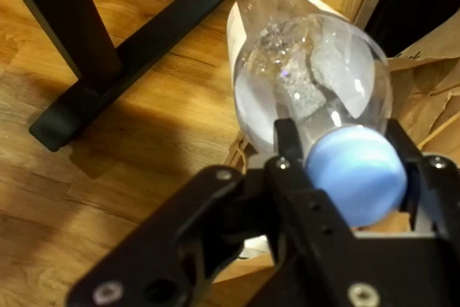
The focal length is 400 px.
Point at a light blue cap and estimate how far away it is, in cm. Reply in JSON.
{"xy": [356, 178], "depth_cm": 13.4}
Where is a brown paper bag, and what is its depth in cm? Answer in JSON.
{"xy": [442, 46], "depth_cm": 42.6}
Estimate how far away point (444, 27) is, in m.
0.456
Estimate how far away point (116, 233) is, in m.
0.819
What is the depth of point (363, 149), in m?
0.136
